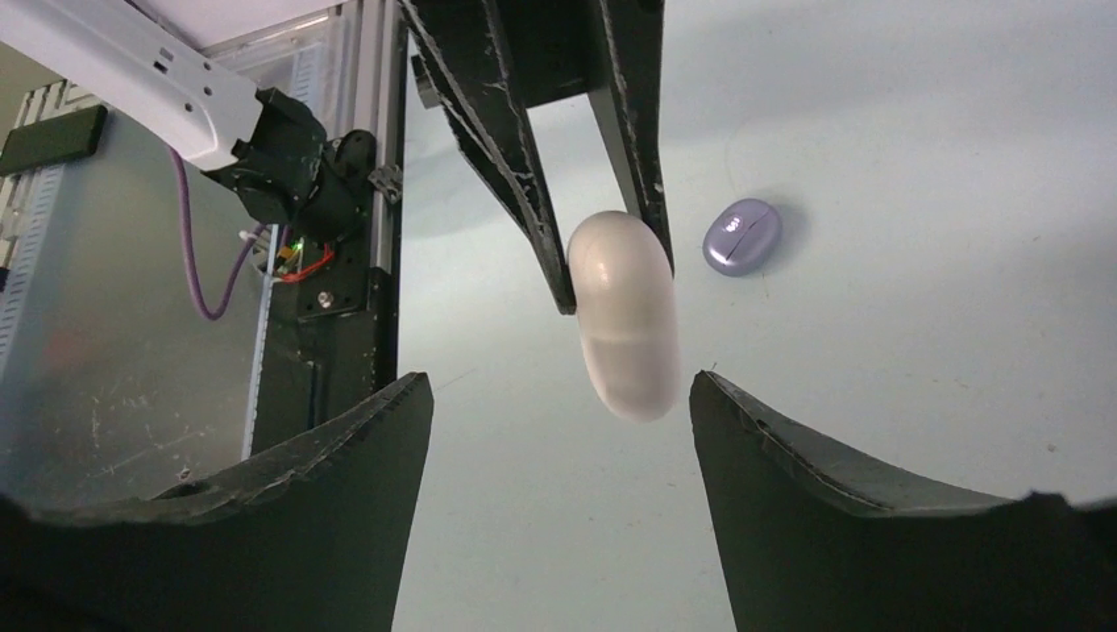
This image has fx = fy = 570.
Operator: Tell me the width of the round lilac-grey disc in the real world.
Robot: 4.7cm
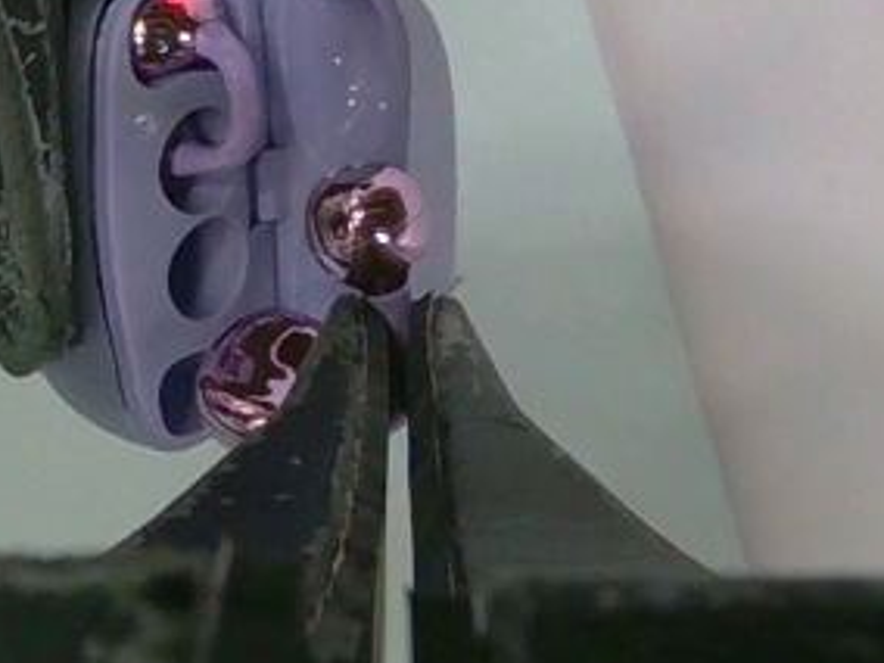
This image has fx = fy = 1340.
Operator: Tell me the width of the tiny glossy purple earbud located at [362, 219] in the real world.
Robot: 1.2cm
